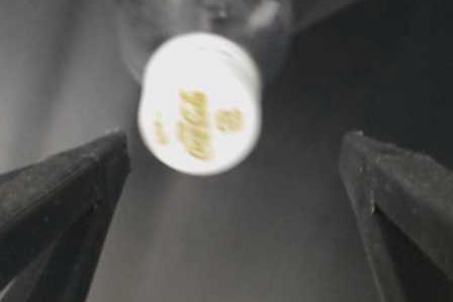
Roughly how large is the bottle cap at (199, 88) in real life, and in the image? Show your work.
Real span ~ 3.9 cm
Opposite edges: (199, 32), (199, 174)
Apparent span = 174 - 32 = 142 px
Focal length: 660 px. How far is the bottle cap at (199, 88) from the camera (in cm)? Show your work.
Depth = focal length * real span / apparent span = 660 * 3.9 / 142 = 18.1 cm
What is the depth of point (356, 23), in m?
0.361
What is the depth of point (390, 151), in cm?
13.5
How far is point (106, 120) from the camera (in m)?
0.381
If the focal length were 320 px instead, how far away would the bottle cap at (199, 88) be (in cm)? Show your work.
Depth = focal length * real span / apparent span = 320 * 3.9 / 142 = 8.8 cm
